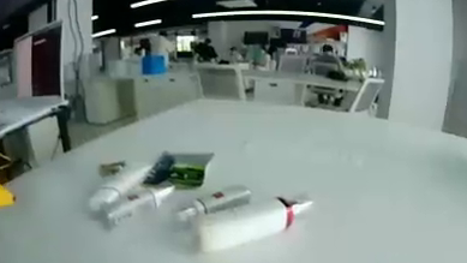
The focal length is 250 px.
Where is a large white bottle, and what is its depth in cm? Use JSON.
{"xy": [244, 223], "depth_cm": 30.7}
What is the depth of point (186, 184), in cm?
45.6
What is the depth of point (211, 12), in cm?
510.6
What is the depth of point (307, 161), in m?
0.555
